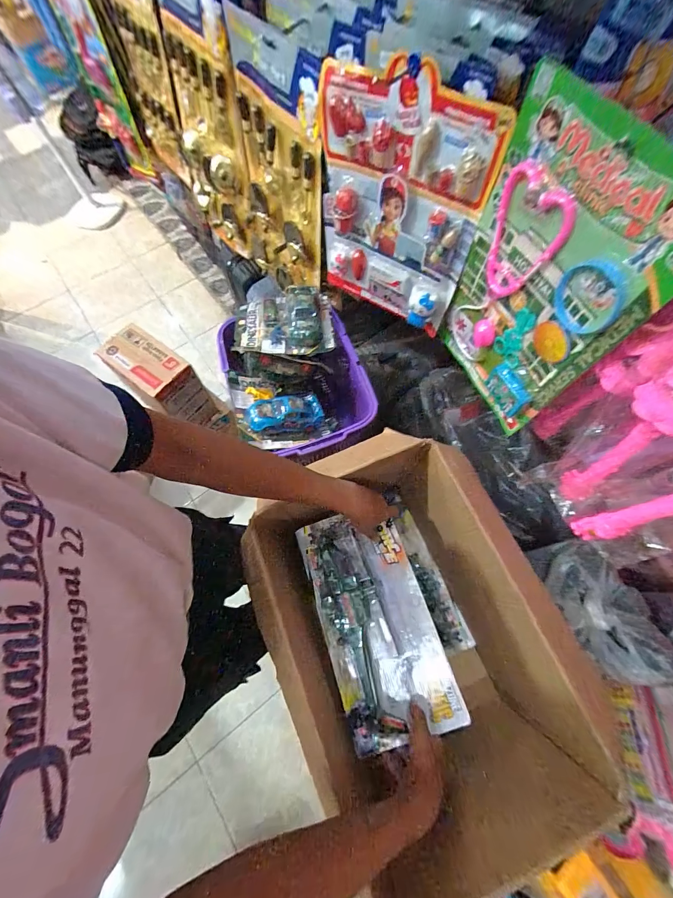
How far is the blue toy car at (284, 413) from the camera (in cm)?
68.9
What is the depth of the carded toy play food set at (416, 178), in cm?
59.1
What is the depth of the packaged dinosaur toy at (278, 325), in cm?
75.1
